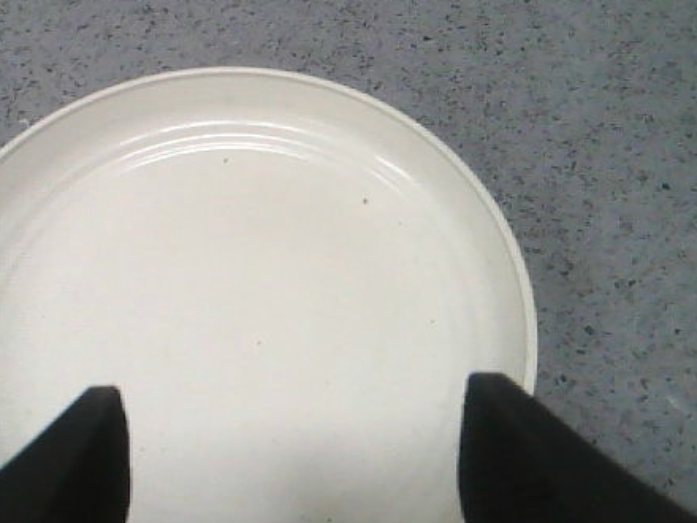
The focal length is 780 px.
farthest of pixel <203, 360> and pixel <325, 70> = pixel <325, 70>
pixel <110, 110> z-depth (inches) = 11.4
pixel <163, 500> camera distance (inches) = 9.3
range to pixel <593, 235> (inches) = 11.8
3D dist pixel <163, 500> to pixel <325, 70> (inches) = 7.4
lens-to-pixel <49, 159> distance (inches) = 11.0
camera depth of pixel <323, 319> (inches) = 10.6
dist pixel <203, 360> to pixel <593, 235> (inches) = 5.9
